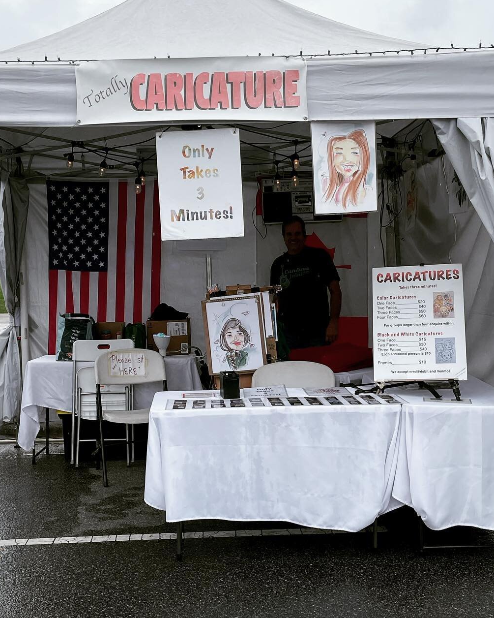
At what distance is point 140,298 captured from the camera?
7.35 m

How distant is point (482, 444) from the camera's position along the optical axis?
398 cm

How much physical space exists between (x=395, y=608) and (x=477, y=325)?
2107 millimetres

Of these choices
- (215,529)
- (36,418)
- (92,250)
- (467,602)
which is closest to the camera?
(467,602)

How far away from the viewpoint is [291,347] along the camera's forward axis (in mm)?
6835

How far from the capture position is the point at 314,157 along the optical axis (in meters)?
4.03

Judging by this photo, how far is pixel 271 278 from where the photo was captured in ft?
23.1

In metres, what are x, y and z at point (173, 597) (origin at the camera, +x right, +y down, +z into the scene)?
(-0.37, 1.42, 3.60)

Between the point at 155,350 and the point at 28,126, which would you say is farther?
the point at 155,350

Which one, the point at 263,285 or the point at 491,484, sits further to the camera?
the point at 263,285

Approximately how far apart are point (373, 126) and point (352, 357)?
2637 millimetres

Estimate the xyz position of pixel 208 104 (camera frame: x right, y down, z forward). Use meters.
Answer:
(-0.21, -1.12, 3.94)

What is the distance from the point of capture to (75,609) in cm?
348

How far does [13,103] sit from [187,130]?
1211mm

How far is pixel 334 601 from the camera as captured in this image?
3558 millimetres

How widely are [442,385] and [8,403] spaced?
433cm

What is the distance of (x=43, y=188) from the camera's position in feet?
23.1

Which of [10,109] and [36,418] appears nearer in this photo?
[10,109]

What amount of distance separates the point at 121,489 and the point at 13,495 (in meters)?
0.78

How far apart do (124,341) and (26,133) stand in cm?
197

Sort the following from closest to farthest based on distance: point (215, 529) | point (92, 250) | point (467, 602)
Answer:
point (467, 602) < point (215, 529) < point (92, 250)

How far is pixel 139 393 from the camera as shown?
617 cm

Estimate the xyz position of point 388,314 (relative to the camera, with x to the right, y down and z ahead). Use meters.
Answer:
(0.86, 0.03, 4.46)
